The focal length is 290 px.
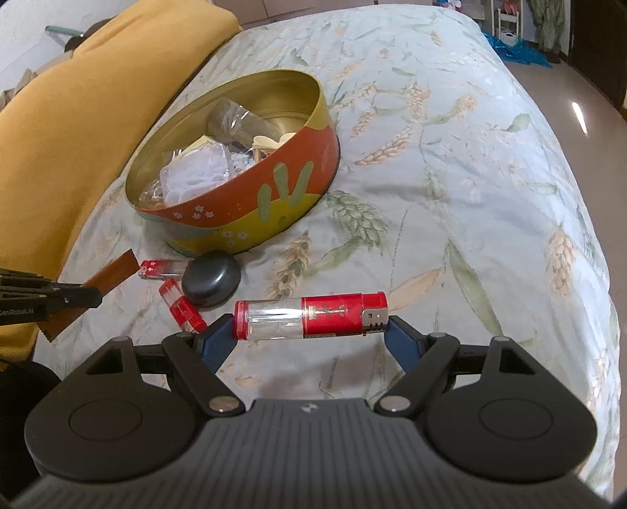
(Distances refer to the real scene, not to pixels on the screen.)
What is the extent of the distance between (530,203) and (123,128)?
0.674 meters

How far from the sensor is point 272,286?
0.838 feet

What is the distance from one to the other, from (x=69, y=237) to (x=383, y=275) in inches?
19.61

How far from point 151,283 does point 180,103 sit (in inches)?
19.09

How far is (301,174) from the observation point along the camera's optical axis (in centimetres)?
26.9

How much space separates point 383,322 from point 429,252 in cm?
11.8

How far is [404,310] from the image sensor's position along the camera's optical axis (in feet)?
0.665

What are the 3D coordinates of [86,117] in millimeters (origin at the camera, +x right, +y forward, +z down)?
(-424, 390, -251)

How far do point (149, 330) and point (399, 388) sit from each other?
280 millimetres

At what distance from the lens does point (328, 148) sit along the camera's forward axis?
0.967ft

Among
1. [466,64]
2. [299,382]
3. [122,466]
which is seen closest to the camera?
[122,466]

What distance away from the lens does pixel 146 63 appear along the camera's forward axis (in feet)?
1.655

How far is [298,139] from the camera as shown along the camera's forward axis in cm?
24.5

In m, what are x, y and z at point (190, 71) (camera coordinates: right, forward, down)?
(-0.328, 0.648, -0.489)

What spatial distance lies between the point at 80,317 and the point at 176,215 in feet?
0.769

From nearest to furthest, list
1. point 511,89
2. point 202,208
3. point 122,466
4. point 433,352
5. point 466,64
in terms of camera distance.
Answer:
point 122,466 → point 433,352 → point 202,208 → point 511,89 → point 466,64

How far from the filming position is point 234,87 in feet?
1.273

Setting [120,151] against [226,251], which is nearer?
[226,251]

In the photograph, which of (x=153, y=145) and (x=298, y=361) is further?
(x=153, y=145)

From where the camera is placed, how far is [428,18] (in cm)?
55.5

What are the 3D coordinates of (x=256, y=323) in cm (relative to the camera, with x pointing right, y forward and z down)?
(-2.4, 12.7, 3.3)

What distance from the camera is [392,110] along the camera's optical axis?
1.131 feet

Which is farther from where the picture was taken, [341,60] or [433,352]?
[341,60]
